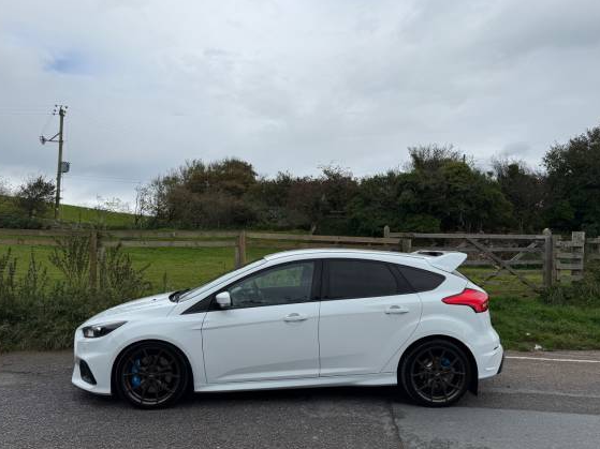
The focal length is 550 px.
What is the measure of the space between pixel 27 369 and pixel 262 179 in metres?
43.9

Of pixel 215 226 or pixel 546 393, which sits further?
pixel 215 226

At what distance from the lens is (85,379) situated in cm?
524

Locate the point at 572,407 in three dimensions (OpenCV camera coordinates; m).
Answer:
(2.68, 1.80, 5.37)

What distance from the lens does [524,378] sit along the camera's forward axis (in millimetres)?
6413

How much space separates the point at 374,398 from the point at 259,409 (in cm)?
121

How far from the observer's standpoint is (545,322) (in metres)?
9.54

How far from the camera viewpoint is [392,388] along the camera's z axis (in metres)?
5.88

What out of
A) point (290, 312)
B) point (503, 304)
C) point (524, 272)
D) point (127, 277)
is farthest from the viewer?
point (524, 272)

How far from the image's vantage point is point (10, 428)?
4.62 m

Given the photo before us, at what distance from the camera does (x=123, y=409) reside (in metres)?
5.09

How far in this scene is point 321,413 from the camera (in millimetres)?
5057

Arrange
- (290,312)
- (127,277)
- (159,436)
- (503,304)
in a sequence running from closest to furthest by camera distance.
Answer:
(159,436)
(290,312)
(127,277)
(503,304)

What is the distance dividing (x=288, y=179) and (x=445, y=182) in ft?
45.7

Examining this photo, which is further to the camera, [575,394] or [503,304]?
[503,304]

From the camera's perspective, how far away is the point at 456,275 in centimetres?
559

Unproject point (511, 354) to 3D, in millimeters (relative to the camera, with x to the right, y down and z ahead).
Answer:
(3022, 1857, 7815)

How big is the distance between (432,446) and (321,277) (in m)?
1.88

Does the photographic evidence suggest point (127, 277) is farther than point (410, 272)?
Yes

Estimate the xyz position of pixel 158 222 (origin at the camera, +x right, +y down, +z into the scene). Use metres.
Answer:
(-10.38, -0.15, 40.01)

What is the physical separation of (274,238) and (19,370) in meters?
4.52

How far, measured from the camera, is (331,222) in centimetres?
4060

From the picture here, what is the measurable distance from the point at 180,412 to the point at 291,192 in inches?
1469
